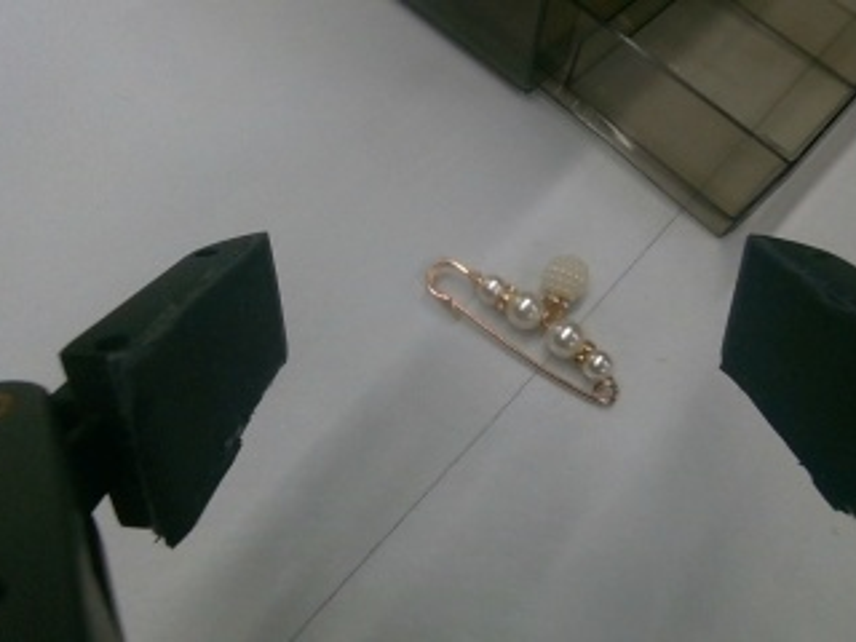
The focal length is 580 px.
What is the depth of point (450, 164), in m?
0.17
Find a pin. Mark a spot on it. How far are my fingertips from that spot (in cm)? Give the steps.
Where the fingertips would meet: pixel (488, 296), depth ≈ 10.8 cm
Pin: pixel (536, 314), depth ≈ 14.6 cm
Ahead = object depth − fingertip depth = 14.6 − 10.8 = 3.8 cm
Right of the fingertips ≈ 1.4 cm
Down from the fingertips ≈ 0.3 cm
Distance = √(ahead² + right² + down²) = √(3.8² + 1.4² + 0.3²) = 4.1 cm
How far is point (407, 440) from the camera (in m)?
0.14
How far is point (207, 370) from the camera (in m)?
0.08
